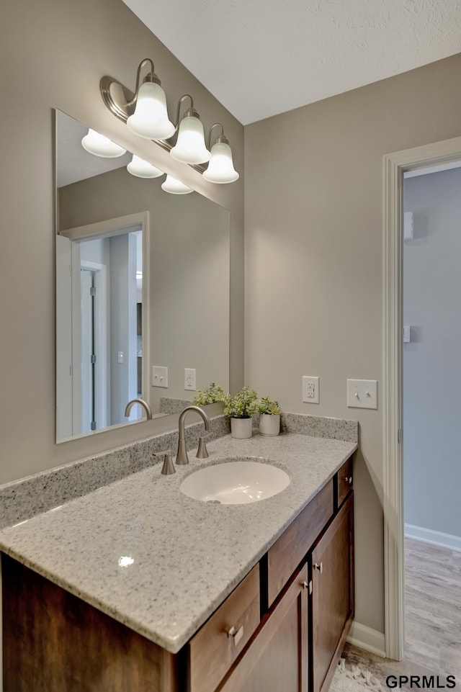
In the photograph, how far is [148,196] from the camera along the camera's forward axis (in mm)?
1371

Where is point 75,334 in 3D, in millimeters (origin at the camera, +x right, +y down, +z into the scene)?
(-458, -34, 1086)

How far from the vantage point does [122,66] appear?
123 centimetres

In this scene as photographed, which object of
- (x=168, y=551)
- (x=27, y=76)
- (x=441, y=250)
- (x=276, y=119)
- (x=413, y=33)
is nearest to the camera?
(x=168, y=551)

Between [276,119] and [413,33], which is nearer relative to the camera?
[413,33]

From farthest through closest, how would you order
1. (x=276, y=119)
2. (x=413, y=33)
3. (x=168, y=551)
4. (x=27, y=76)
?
(x=276, y=119) → (x=413, y=33) → (x=27, y=76) → (x=168, y=551)

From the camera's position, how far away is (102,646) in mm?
717

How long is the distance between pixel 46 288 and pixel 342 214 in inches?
50.2

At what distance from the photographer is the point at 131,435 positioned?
4.18 ft

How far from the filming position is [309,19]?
1290 mm

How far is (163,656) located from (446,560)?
229 centimetres

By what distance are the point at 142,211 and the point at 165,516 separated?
104cm

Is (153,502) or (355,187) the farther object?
(355,187)

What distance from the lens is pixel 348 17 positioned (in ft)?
4.20

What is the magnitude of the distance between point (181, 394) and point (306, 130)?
53.7 inches

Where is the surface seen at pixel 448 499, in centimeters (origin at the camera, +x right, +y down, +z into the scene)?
(143, 101, 242)

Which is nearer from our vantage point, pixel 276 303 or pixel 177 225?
pixel 177 225

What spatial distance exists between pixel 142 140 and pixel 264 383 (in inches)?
46.8

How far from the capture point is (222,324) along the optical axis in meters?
1.78

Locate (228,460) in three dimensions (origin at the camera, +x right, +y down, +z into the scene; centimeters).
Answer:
(-1, 44, 142)

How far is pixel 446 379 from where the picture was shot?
95.0 inches

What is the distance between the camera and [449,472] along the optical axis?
7.97 ft

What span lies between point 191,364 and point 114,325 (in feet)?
1.50
